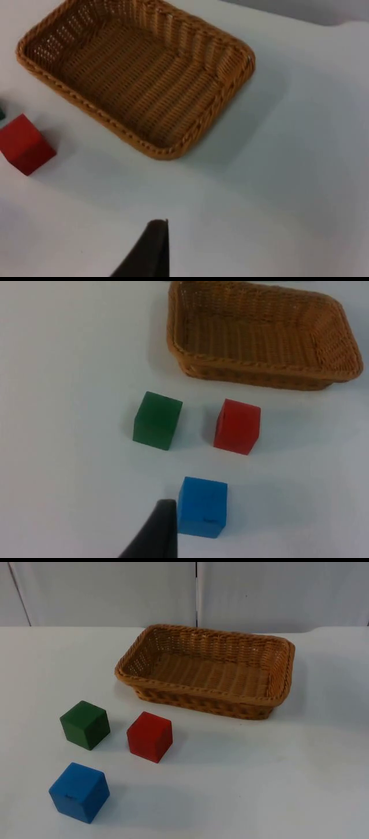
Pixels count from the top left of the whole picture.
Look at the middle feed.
### How much distance separates the camera from the basket at (190, 359)? Answer in a sentence.
The depth at the basket at (190, 359) is 47.9 cm.

### If I drew a straight line from the blue cube at (202, 506) to the green cube at (157, 420), how long would it be? Answer in a sentence.
The direct distance between the blue cube at (202, 506) and the green cube at (157, 420) works out to 11.9 cm.

### How wide is the green cube at (157, 420), for grasping purposes? Answer in a sentence.
The physical width of the green cube at (157, 420) comes out to 5.1 cm.

